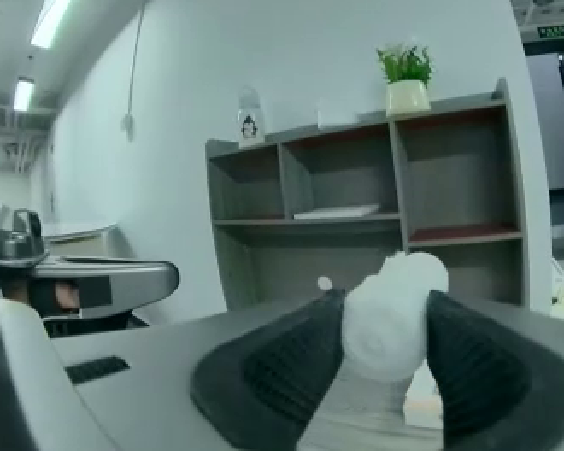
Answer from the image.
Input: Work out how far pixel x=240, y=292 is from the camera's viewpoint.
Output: Around 94.0 centimeters.
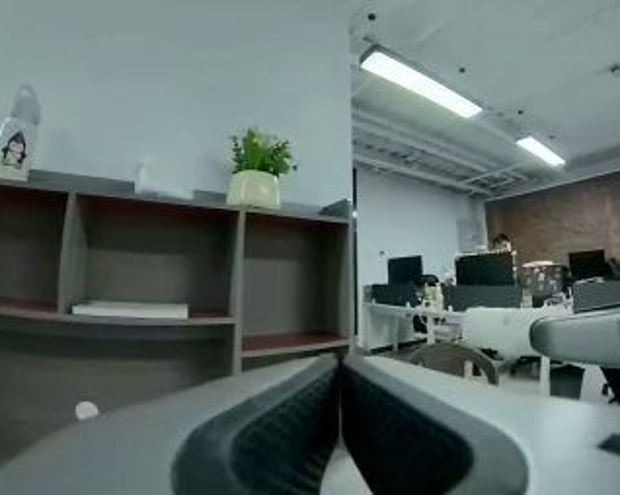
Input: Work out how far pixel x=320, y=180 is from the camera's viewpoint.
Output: Around 76.9 centimeters.
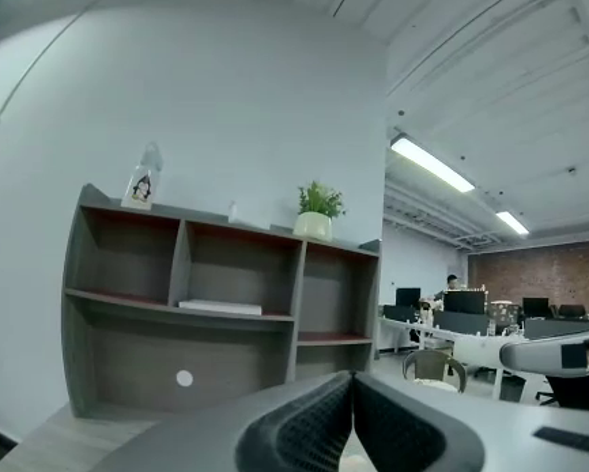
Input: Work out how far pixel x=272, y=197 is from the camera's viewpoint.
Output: Around 67.6 centimeters.
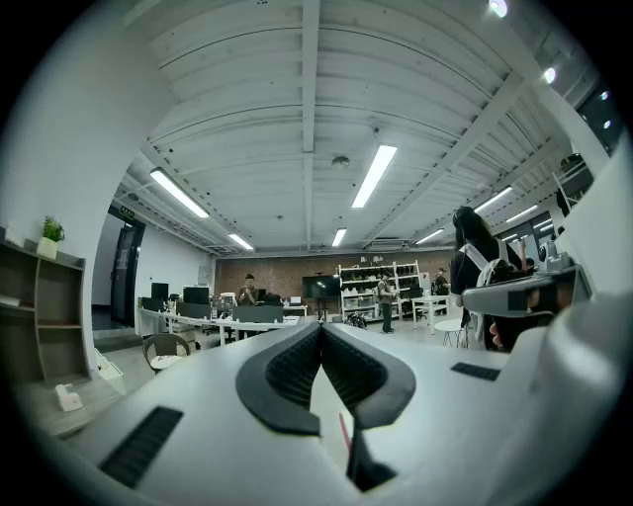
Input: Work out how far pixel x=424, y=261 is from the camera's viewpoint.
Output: Around 463.9 centimeters.
